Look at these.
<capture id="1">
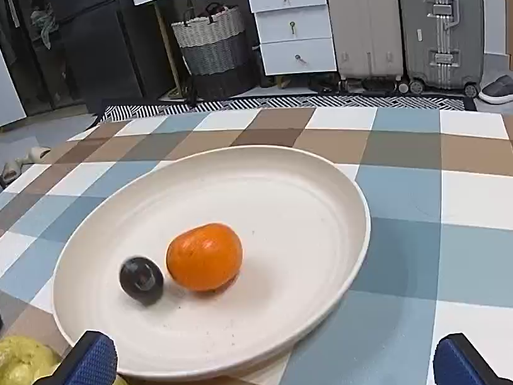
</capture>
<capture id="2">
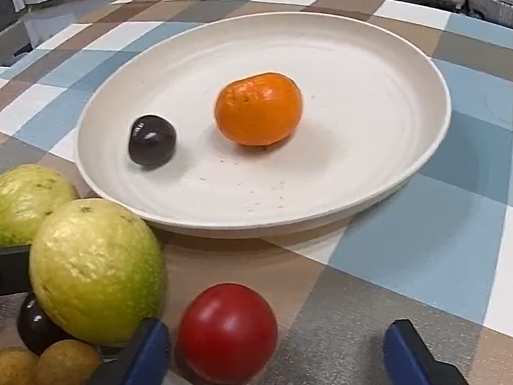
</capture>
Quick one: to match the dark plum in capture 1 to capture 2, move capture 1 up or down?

Up.

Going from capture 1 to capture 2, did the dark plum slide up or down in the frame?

Up.

